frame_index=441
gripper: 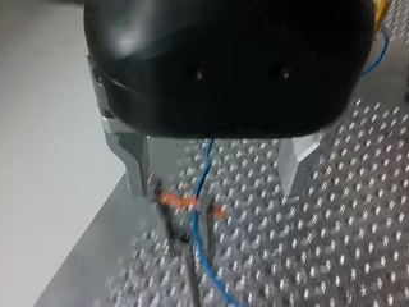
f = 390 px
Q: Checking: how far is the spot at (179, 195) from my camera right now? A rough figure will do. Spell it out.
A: Fifteen inches.
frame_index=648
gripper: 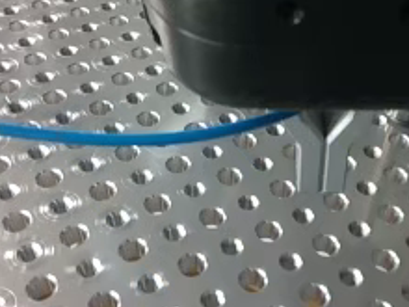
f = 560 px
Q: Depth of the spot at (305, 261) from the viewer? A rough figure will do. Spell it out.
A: Seven inches.
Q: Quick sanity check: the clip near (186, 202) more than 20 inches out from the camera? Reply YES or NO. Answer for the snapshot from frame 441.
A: NO.
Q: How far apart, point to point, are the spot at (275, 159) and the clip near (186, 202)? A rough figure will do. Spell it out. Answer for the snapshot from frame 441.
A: Four inches.
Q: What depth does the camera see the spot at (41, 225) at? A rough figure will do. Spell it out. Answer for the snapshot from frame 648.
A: Eight inches.
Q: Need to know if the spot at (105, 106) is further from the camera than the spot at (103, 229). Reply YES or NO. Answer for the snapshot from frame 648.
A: YES.
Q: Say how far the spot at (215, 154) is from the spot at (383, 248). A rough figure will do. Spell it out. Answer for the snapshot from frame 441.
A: Seven inches.
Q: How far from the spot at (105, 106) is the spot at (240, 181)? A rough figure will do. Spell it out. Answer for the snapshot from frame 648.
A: Three inches.
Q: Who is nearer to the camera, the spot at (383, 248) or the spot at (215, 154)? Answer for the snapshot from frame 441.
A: The spot at (383, 248).
